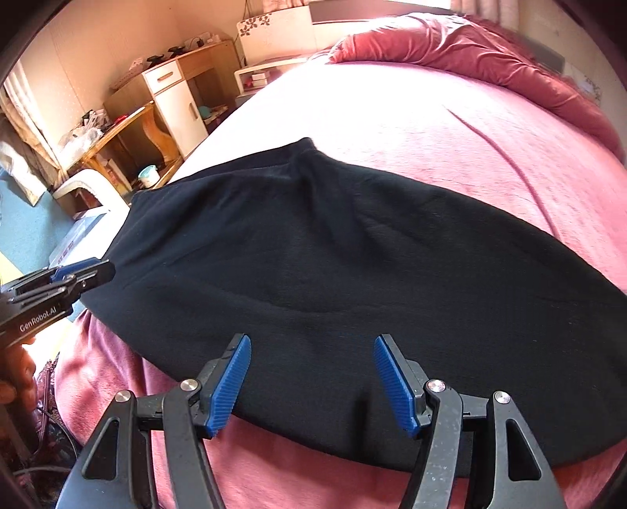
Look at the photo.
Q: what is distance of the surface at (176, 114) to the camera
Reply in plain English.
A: That's 99.6 centimetres.
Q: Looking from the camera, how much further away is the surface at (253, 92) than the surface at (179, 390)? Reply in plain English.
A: It's 114.0 centimetres farther away.
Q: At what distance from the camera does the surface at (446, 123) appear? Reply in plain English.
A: It's about 25.5 centimetres away.
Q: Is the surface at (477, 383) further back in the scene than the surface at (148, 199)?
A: No
